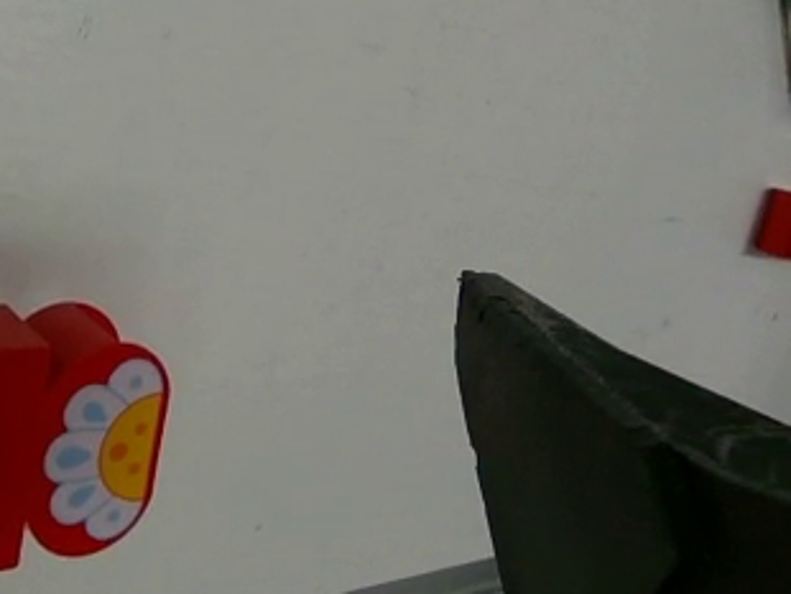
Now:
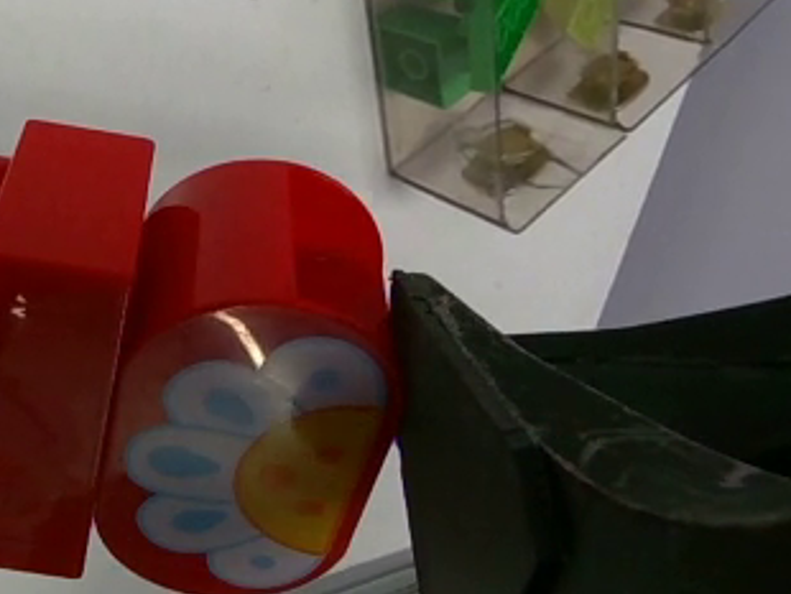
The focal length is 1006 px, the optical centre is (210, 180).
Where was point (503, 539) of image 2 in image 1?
on the gripper
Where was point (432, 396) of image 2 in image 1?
on the gripper
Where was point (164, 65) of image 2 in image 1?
out of view
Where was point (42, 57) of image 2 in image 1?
out of view
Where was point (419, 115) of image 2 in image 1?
out of view
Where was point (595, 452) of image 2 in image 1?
on the gripper
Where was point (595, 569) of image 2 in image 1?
on the gripper
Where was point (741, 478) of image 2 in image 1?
on the gripper
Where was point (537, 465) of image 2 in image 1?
on the gripper
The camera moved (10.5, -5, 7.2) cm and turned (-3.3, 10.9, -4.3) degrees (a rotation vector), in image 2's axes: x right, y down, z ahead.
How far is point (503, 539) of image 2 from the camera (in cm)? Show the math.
Same point in image 1: it moves with the camera, so can't triangulate
Depth by eye ≈ 8.8 cm
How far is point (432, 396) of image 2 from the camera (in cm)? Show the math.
Same point in image 1: it moves with the camera, so can't triangulate
Depth by eye ≈ 11.7 cm
